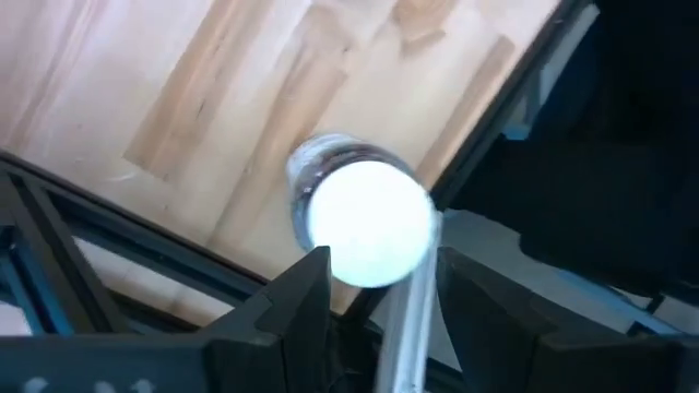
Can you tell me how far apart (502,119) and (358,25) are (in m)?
0.126

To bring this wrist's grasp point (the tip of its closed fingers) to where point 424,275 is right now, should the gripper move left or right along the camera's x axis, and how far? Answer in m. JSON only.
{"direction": "right", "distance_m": 0.038}

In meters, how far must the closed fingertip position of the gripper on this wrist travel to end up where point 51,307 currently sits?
0.133

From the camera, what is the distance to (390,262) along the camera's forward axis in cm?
14.3

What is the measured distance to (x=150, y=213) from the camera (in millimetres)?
227

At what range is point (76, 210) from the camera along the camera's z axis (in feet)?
0.659

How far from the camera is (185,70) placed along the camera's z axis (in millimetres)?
210

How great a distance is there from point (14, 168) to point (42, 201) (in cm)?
3.0

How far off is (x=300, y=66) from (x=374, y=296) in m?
0.165

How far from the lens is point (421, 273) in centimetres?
23.7

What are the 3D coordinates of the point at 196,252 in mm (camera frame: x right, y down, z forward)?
(-102, 34, 230)

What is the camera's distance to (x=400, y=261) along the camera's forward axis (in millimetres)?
144

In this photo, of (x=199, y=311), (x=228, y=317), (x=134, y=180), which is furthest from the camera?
(x=199, y=311)

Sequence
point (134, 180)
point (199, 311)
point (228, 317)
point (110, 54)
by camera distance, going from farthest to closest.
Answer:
point (199, 311), point (134, 180), point (110, 54), point (228, 317)

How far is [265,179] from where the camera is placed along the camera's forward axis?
23.8 centimetres

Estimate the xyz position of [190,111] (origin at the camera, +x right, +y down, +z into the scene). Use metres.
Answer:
(-0.100, -0.054, 0.217)

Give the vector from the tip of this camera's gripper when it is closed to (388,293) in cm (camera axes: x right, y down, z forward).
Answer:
(1.4, 4.4, 13.1)

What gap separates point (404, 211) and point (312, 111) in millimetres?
121

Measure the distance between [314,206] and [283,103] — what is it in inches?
4.56

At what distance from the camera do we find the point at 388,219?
139 millimetres

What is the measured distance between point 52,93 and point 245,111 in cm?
10.5

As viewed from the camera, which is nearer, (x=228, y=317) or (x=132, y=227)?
(x=228, y=317)

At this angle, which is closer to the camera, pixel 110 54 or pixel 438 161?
pixel 110 54

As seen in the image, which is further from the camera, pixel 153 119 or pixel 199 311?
pixel 199 311

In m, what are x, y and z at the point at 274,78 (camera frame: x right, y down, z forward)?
(-0.049, -0.077, 0.222)

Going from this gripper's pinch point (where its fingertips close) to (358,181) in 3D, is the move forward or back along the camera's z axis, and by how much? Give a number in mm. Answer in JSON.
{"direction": "forward", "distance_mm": 26}

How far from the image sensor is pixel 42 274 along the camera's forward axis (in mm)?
144
